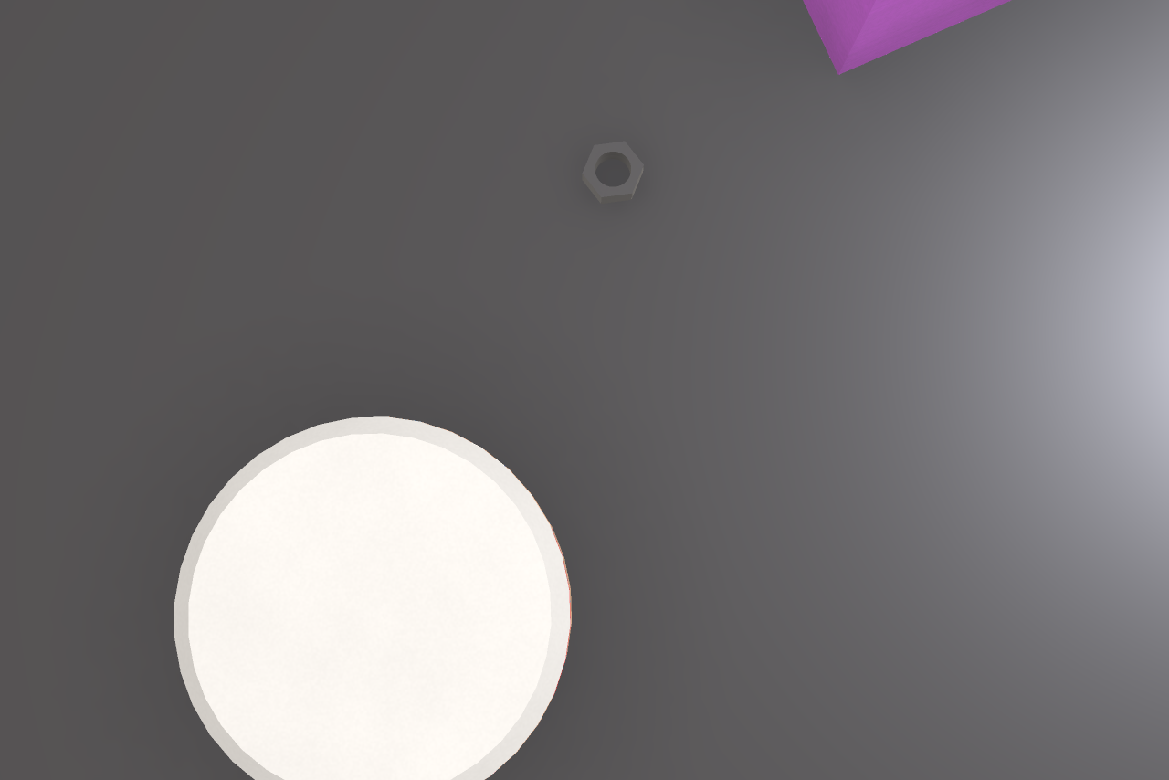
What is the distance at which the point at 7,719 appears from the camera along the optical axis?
0.36m

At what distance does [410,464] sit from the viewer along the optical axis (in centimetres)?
33.5

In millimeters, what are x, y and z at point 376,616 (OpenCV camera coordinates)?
(-44, 48, 331)

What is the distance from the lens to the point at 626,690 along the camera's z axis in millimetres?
364

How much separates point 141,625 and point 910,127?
0.22 metres

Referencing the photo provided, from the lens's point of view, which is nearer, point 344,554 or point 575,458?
point 344,554

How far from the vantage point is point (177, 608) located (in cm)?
33.4

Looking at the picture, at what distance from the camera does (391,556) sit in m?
0.33

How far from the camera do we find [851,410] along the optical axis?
37.1 centimetres

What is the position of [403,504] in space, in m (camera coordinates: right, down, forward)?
(-0.039, 0.024, 0.334)

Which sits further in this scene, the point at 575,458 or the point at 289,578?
the point at 575,458

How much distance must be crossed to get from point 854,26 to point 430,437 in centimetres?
13.3

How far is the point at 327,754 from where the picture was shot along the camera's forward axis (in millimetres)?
328

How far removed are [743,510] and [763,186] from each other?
7.8cm

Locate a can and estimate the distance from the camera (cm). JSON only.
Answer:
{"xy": [373, 607], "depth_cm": 33.1}

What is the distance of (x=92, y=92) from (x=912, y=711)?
246mm

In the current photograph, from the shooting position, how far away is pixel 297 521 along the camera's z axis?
333 millimetres
